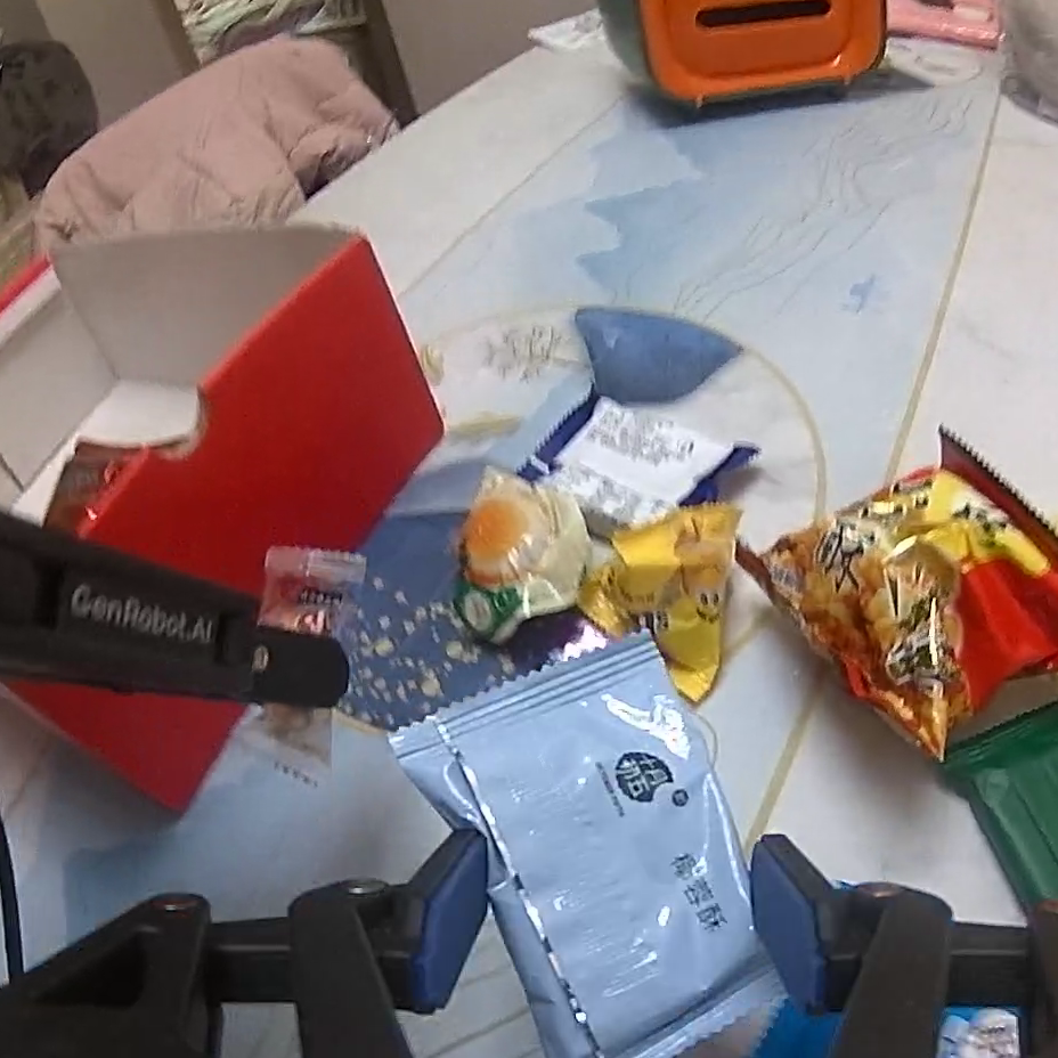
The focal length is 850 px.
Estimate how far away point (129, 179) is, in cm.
85.0
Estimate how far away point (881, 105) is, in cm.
51.8
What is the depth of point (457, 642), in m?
0.307
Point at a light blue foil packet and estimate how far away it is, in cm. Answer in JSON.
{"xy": [580, 764], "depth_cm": 15.1}
